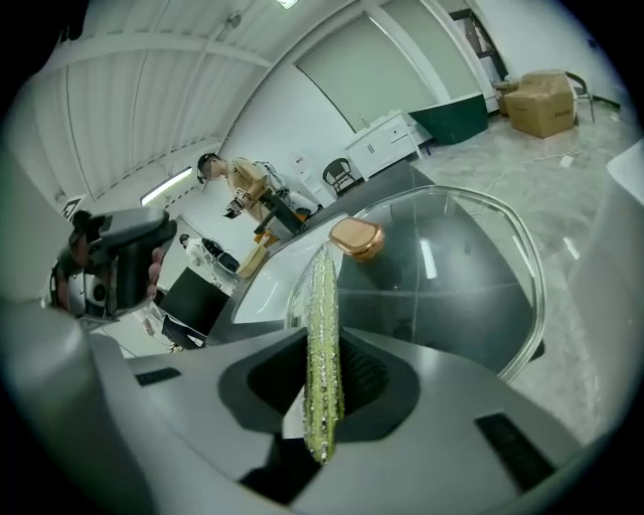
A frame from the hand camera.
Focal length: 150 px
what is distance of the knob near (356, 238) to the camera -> 0.4 feet
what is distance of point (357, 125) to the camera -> 7.2 feet
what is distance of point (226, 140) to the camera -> 8.7 feet
